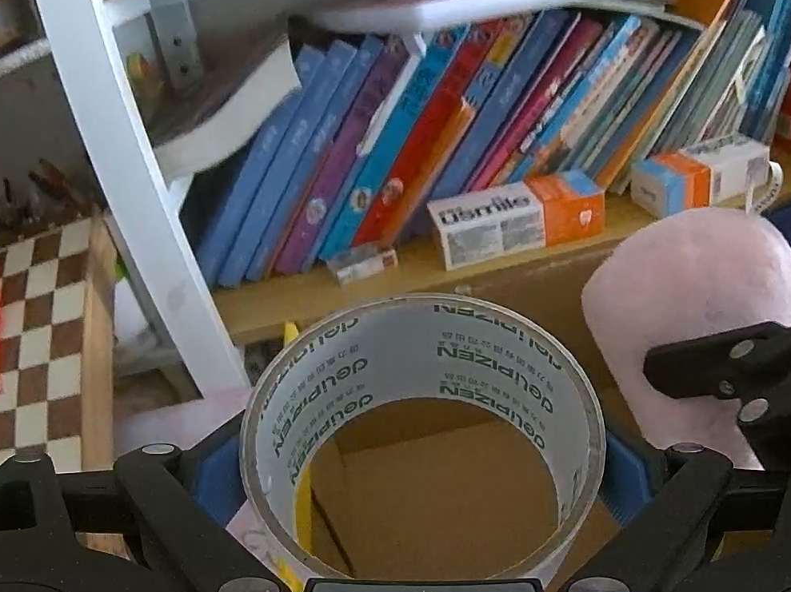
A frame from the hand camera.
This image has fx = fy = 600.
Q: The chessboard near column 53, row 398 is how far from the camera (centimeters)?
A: 35.2cm
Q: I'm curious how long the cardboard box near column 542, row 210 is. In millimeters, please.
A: 147mm
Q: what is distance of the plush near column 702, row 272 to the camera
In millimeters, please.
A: 170mm
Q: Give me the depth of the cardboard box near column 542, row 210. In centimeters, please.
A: 48.6cm
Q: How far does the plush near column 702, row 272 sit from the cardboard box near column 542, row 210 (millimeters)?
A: 320mm
